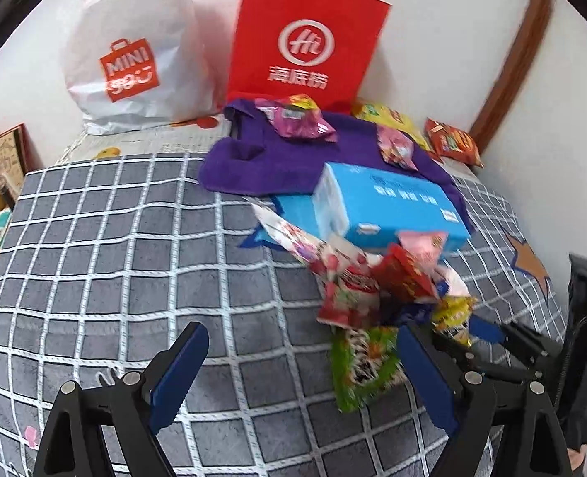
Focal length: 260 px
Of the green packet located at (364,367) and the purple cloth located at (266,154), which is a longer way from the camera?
The purple cloth lies farther out.
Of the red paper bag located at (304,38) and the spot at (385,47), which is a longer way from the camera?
The spot at (385,47) lies farther out.
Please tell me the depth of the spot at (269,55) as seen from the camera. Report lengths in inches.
It's 12.9 in away.
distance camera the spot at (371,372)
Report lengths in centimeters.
I'd say 14.4 cm.
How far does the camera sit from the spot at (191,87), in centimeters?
32.5 cm from the camera.
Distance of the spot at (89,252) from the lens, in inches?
Close to 7.2 in.
